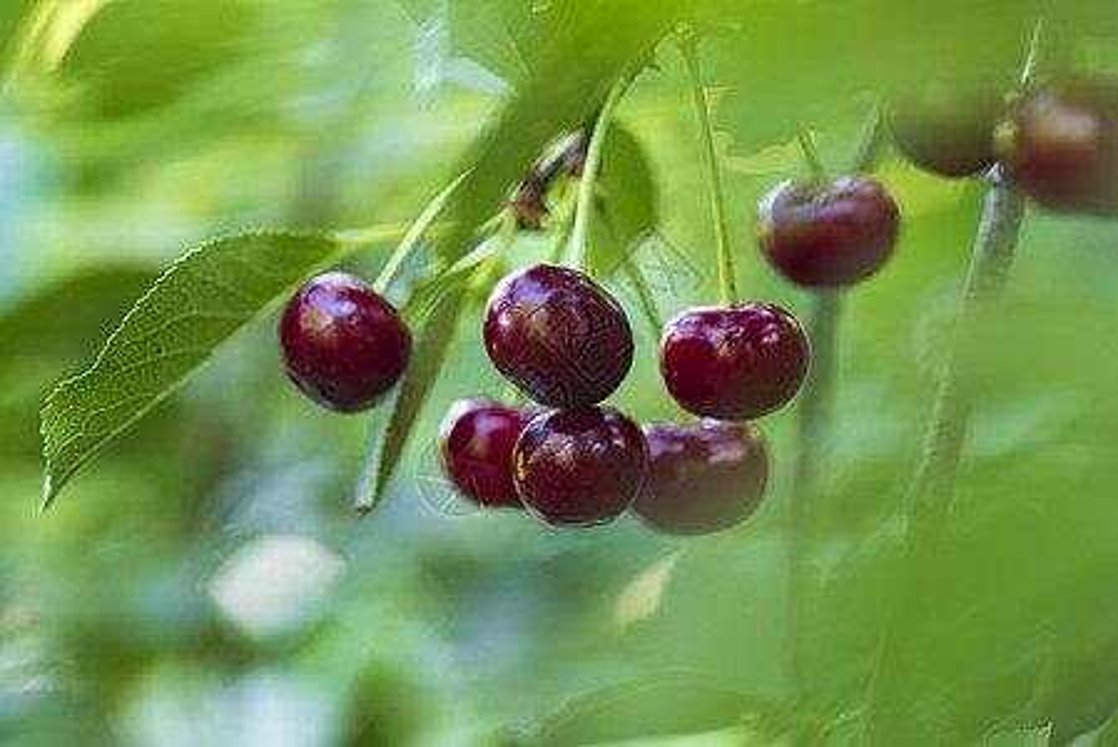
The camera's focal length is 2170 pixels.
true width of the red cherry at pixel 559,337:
2 cm
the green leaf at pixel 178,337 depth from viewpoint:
32 cm
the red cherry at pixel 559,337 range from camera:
28 cm
